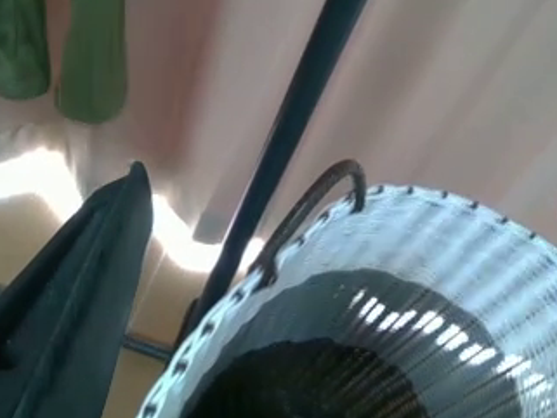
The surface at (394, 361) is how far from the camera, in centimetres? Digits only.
68.9
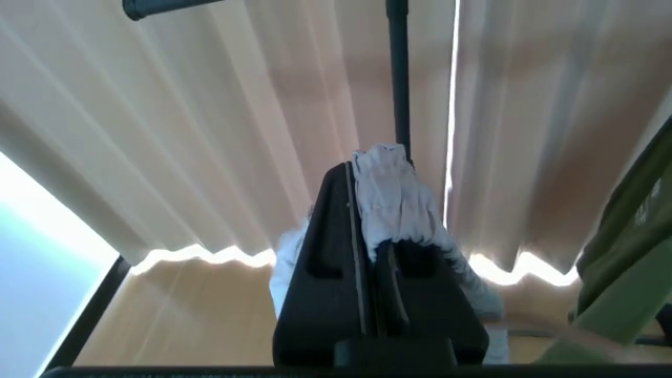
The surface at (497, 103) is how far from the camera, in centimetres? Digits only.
64.9
